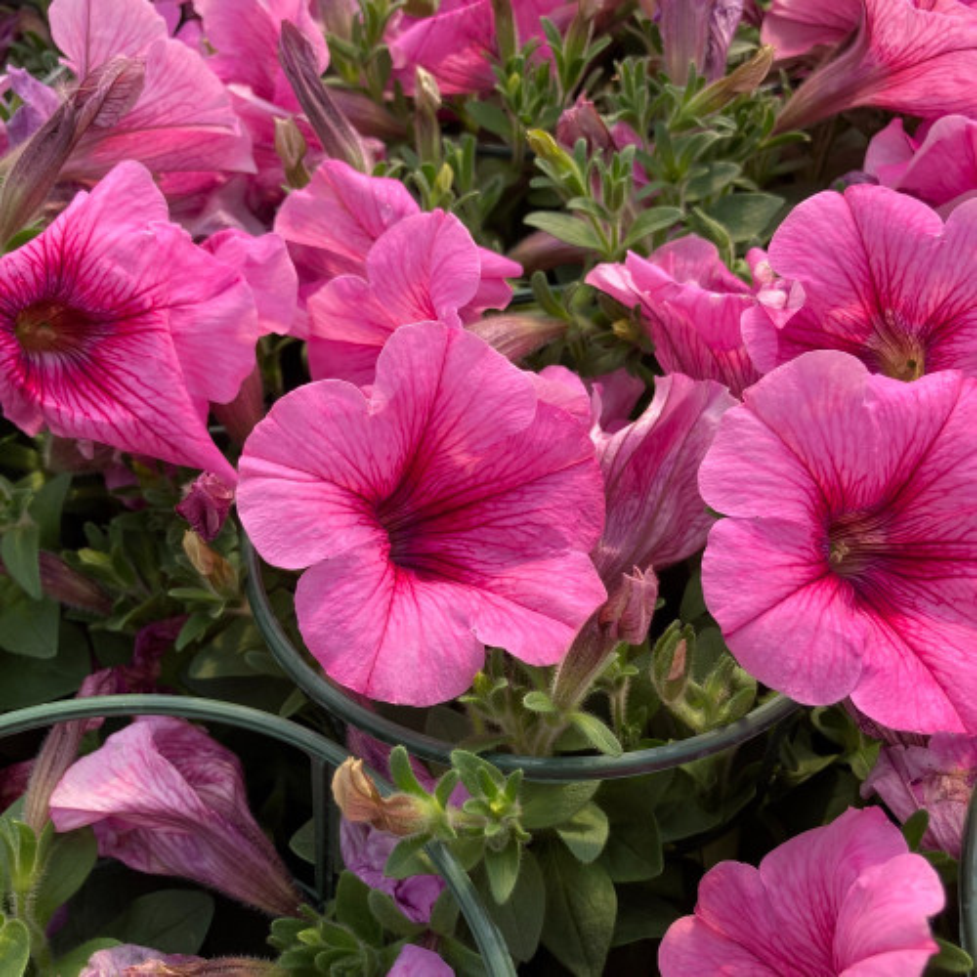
The width of the green leaf seen at (x=522, y=909) is 1.2 cm.
A string stretched from the flower center seen at (x=53, y=329) to the green plant support ring seen at (x=499, y=759) would measure 14.4 cm.
Lengthwise, the flower center seen at (x=53, y=329) comes in at around 1.8 cm.
The span of the flower bud with pointed tip seen at (x=376, y=806) along its longest direction is 1.9 cm.
